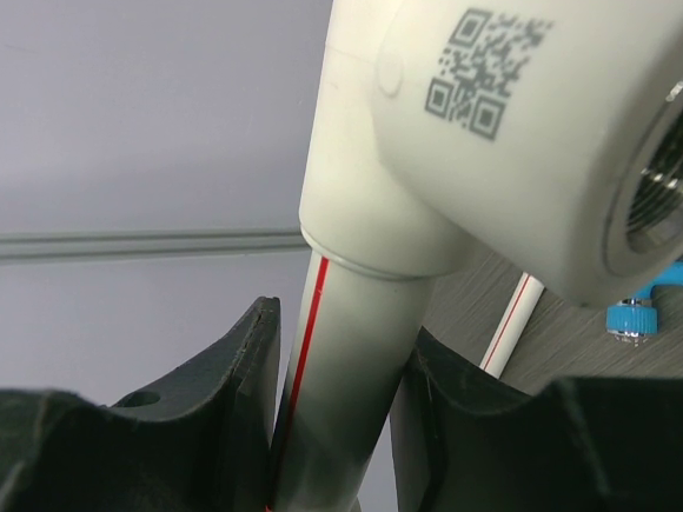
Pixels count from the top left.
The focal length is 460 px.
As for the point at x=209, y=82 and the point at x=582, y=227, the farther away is the point at x=209, y=82.
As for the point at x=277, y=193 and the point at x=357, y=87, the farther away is the point at x=277, y=193.
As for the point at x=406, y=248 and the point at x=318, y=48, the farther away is the point at x=318, y=48.
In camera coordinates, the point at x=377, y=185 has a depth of 7.6 cm.
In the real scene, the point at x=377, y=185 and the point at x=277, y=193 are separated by 64.6 cm, point to point.
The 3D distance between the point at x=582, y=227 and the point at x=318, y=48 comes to 55.3 cm.
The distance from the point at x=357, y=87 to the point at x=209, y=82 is 51.6 cm.
